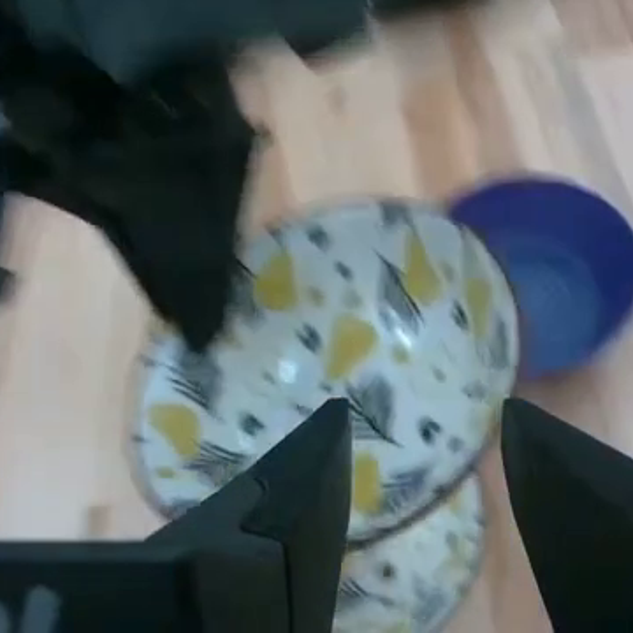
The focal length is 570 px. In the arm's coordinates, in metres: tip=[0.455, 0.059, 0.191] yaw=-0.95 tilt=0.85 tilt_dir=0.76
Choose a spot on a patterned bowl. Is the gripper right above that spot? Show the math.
Patterned bowl: pixel (375, 317)
Where the gripper would land: (455, 535)
Error right in the picture ~ -0.020 m
Error up in the picture ~ 0.056 m
Picture right, in the arm's axes = (cos(yaw), sin(yaw)) = (cos(-0.95), sin(-0.95)) = (0.582, -0.813)
Picture up, in the arm's axes = (-sin(yaw), cos(yaw)) = (0.813, 0.582)
Move = error right * picture right + error up * picture up = -0.020 * (0.582, -0.813) + 0.056 * (0.813, 0.582) = (0.034, 0.049) m
Goal = tip + move = (0.455, 0.059) + (0.034, 0.049) = (0.489, 0.108) m
Distance to move = sqrt(0.034**2 + 0.049**2) = 0.060 m
Lined up (within 0.02 m)? 0.060 >= 0.02, so no
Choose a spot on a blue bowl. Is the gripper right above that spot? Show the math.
Blue bowl: pixel (558, 236)
Where the gripper would land: (455, 535)
Error right in the picture ~ 0.070 m
Error up in the picture ~ 0.161 m
Picture right, in the arm's axes = (cos(yaw), sin(yaw)) = (cos(-0.95), sin(-0.95)) = (0.582, -0.813)
Picture up, in the arm's axes = (-sin(yaw), cos(yaw)) = (0.813, 0.582)
Move = error right * picture right + error up * picture up = 0.070 * (0.582, -0.813) + 0.161 * (0.813, 0.582) = (0.172, 0.037) m
Goal = tip + move = (0.455, 0.059) + (0.172, 0.037) = (0.627, 0.096) m
Distance to move = sqrt(0.172**2 + 0.037**2) = 0.176 m
Lined up (within 0.02 m)? 0.176 >= 0.02, so no
